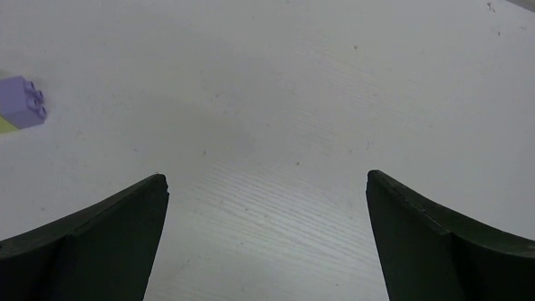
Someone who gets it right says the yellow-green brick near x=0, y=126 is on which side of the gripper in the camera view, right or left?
Left
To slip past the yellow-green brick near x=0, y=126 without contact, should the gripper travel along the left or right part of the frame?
Right
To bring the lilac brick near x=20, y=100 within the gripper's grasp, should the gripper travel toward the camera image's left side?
Yes
